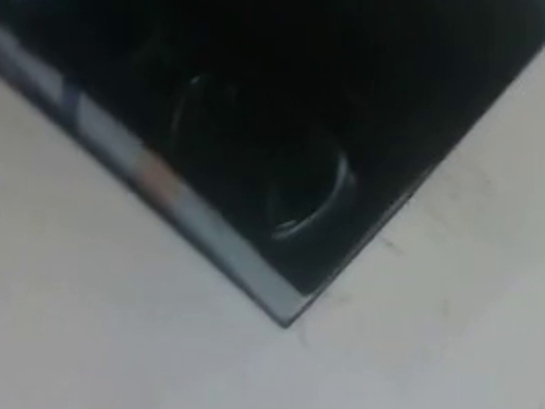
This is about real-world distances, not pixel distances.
Query: Can you estimate how far the point at (x=404, y=352) is from the point at (x=492, y=165)?
Result: approx. 78 millimeters
Query: What distance separates the point at (x=116, y=159) from the camera?
Result: approx. 401 millimeters
Query: How far off is the point at (x=60, y=239) from whoever took this picture?
Result: approx. 400 millimeters
Query: From where this photo was taken, how far away is the point at (x=404, y=352)?
Result: approx. 408 millimeters
Query: Estimate the distance from the camera to the point at (x=406, y=366).
Result: approx. 407 millimeters
Query: Could you estimate how far the point at (x=23, y=177) is from the camera?
Result: approx. 404 millimeters
